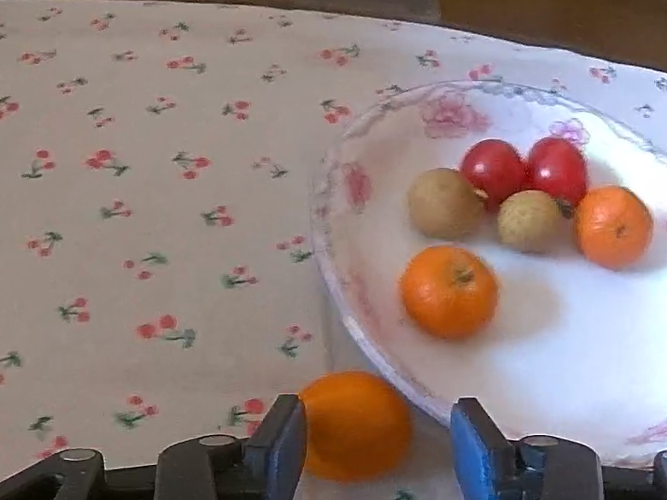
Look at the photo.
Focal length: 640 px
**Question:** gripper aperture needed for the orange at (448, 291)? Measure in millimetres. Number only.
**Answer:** 33

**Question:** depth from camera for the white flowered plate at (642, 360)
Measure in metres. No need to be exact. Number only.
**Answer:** 0.24

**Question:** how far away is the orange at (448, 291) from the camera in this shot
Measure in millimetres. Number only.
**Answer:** 211

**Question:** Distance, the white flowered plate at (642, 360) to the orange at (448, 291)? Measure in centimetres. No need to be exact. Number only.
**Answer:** 9

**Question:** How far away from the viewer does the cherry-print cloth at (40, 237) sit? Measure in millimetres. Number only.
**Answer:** 218

